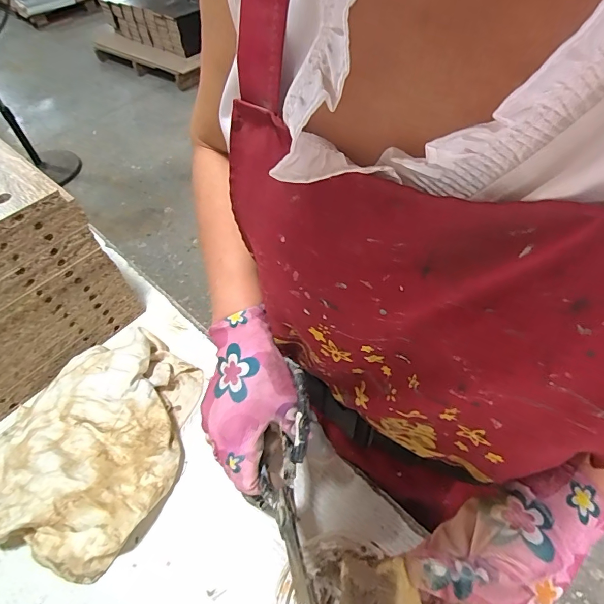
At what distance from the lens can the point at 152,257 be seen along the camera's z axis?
1859 mm

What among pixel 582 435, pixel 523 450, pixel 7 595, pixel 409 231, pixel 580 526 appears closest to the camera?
pixel 409 231

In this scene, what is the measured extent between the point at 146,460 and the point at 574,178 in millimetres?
394

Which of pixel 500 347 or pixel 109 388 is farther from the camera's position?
pixel 109 388

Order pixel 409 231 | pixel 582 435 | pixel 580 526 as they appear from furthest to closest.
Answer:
pixel 580 526 → pixel 582 435 → pixel 409 231

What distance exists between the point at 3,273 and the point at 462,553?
0.435m

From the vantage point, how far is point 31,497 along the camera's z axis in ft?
1.180

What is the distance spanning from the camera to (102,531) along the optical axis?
34.9 centimetres

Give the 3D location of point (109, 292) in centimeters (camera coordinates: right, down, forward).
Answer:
(-22.0, -1.3, 47.3)

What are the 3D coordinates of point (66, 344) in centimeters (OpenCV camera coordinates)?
(-26.4, 4.5, 46.9)

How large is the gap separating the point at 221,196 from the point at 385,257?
9.05 inches

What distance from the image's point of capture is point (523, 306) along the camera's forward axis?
0.171 meters

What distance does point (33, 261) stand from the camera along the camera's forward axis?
0.387m

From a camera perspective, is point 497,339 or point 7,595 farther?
point 7,595

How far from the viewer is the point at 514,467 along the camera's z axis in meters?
0.258

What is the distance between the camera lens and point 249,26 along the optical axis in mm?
188

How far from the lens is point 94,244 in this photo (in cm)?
42.5

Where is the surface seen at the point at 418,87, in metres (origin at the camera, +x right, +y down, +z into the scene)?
(0.046, -0.084, 0.150)

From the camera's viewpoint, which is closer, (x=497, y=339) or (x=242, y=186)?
(x=497, y=339)

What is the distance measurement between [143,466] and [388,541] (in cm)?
22.8

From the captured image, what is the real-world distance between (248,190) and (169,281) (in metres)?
1.601

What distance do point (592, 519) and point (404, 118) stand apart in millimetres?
280

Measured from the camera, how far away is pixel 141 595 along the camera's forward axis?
1.178 ft
